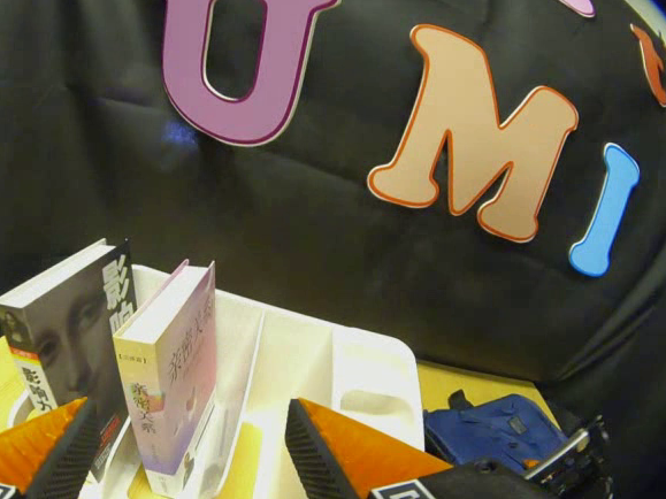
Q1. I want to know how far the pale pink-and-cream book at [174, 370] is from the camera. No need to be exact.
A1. approx. 23 cm

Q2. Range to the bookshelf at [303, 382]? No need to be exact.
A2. approx. 41 cm

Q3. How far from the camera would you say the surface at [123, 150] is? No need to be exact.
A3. approx. 46 cm

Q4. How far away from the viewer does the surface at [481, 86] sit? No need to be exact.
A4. approx. 45 cm

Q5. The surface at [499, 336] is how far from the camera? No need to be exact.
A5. approx. 68 cm

